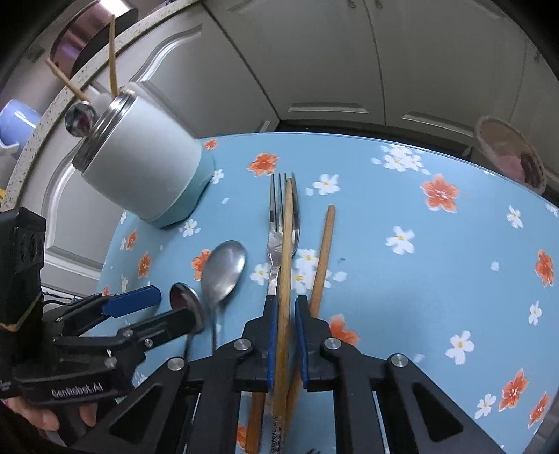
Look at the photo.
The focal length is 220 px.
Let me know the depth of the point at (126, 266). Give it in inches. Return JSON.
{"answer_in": 9.1}
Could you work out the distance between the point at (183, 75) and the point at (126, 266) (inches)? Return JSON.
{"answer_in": 21.2}
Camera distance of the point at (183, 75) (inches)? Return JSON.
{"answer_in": 16.1}
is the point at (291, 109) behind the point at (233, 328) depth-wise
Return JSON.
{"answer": true}
